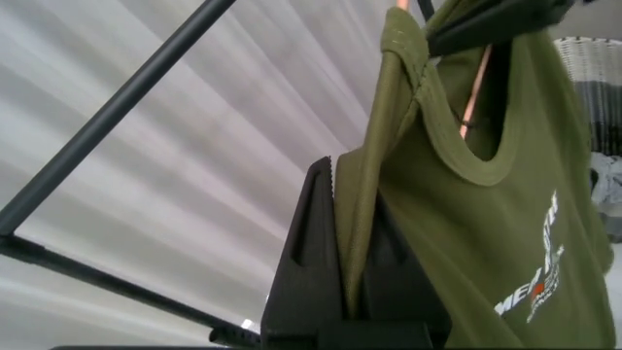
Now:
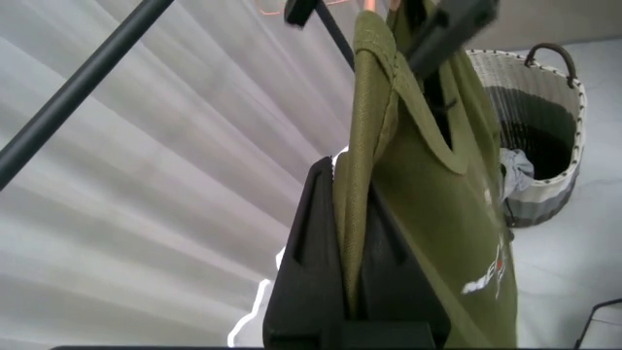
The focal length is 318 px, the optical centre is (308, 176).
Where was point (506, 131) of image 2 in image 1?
[600, 134]
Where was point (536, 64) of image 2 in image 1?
out of view
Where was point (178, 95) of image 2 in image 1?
[251, 60]
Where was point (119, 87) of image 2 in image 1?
[199, 48]
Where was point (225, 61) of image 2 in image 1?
[300, 30]
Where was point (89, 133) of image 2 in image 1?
[170, 89]
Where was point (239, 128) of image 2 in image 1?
[305, 99]
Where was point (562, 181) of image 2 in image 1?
out of view
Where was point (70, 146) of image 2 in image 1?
[153, 99]
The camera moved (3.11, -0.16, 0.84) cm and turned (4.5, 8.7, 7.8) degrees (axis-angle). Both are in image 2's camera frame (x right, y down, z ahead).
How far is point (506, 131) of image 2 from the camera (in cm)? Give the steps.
Same point in image 1: (600, 134)
Lens distortion: small
With the camera's turn undone = (600, 134) rotated by (-4.5, -8.7, -7.8) degrees = (514, 131)
Parallax in x = 514 − 506 = 8 px, too small to triangulate
Depth ≈ 112.4 cm
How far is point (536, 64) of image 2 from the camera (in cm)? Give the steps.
Same point in image 1: out of view, so can't triangulate
Depth ≈ 79.8 cm
